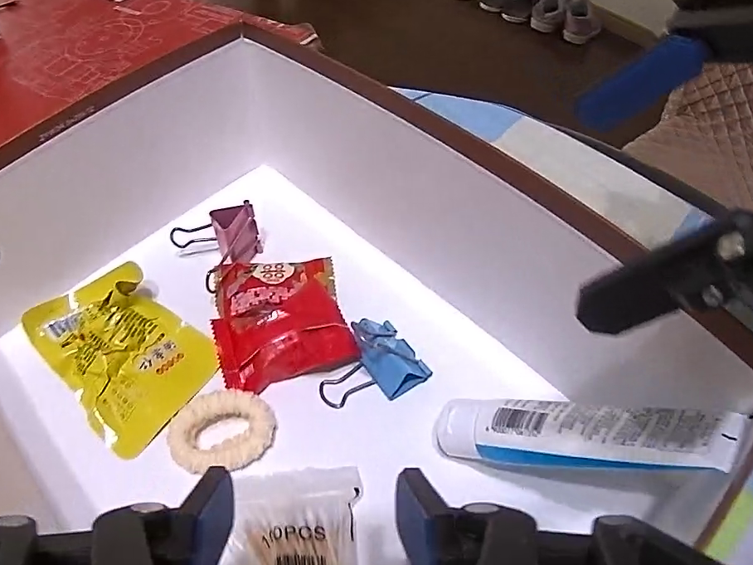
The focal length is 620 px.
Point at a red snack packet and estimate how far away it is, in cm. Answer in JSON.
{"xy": [283, 318], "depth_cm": 32.3}
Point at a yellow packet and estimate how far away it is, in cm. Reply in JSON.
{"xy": [117, 355], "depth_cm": 32.5}
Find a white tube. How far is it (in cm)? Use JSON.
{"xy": [585, 434], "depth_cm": 22.6}
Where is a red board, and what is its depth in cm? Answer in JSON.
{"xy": [80, 44], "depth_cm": 75.1}
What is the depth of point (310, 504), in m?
0.273
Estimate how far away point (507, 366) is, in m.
0.318
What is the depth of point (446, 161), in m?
0.269
